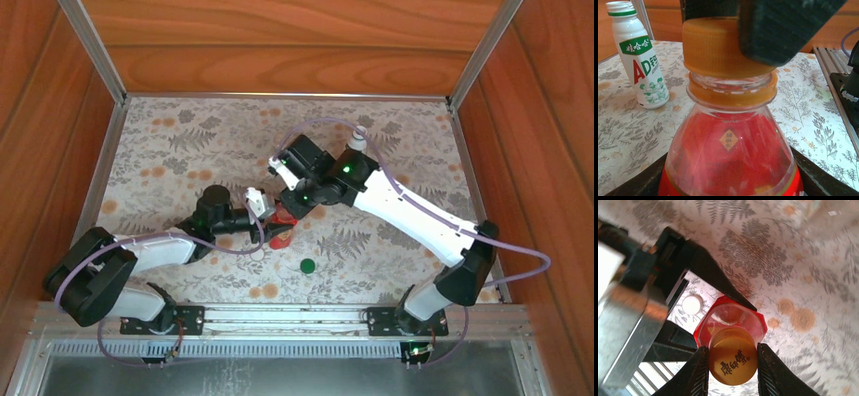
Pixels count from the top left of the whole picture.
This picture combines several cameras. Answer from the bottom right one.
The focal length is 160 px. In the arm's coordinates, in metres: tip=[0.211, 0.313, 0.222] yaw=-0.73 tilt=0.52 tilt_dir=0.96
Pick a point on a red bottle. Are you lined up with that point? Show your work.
Red bottle: at (732, 312)
Spot straight below the gripper: (739, 320)
Offset right in the picture ≈ -0.002 m
Offset up in the picture ≈ 0.022 m
Picture right, in the arm's axes = (cos(yaw), sin(yaw)) = (cos(-0.73), sin(-0.73)) = (0.745, -0.667)
Picture up, in the arm's axes = (-sin(yaw), cos(yaw)) = (0.667, 0.745)
Move = offset right × picture right + offset up × picture up = -0.002 × (0.745, -0.667) + 0.022 × (0.667, 0.745) = (0.013, 0.018) m
Goal = tip + move = (0.211, 0.313) + (0.013, 0.018) = (0.224, 0.331) m
Length of the move = √(0.013² + 0.018²) = 0.022 m
Lined up (within 0.02 m)? 0.022 ≥ 0.02, so no
